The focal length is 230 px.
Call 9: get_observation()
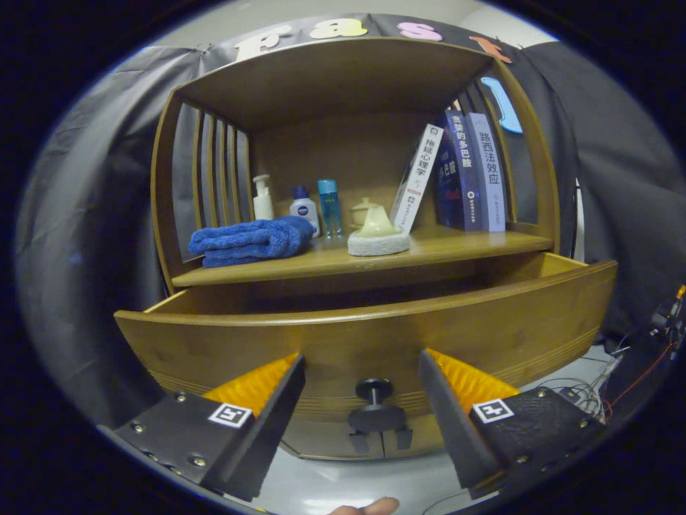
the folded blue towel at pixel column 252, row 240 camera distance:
30 cm
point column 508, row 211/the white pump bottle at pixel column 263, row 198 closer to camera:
Point column 508, row 211
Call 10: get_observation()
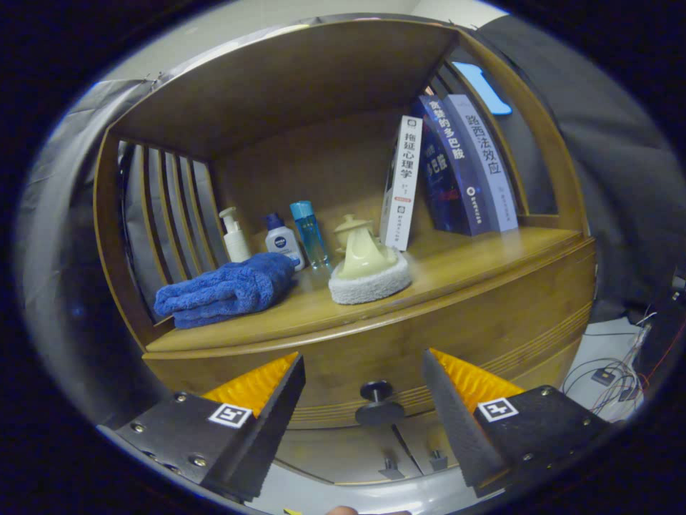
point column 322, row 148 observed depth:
48 cm
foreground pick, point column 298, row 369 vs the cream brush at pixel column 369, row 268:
Point column 298, row 369
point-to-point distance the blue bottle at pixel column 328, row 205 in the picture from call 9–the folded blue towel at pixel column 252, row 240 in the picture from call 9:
24 cm
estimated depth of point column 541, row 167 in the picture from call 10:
50 cm
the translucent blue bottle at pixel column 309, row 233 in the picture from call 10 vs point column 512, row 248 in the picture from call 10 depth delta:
24 cm
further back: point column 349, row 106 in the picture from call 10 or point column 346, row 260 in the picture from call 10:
Point column 349, row 106 in the picture from call 10
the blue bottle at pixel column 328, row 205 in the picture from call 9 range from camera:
49 cm
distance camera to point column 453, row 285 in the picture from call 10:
16 cm
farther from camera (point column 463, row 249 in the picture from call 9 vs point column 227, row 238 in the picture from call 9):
Point column 227, row 238 in the picture from call 9
